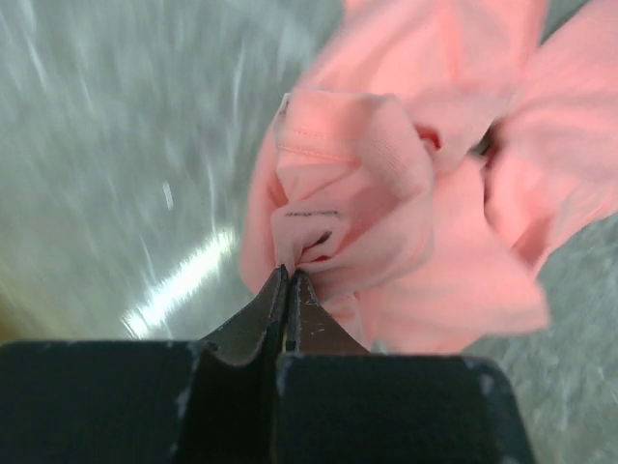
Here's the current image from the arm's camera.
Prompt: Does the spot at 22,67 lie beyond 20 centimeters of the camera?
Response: Yes.

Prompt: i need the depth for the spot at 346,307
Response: 16.5 centimeters.

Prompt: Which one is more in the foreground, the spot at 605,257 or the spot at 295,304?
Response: The spot at 295,304.

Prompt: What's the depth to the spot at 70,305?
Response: 24.8 centimeters.

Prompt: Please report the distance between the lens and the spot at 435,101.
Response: 25.7 centimeters.

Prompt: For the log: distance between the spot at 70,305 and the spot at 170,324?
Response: 6.6 centimeters.

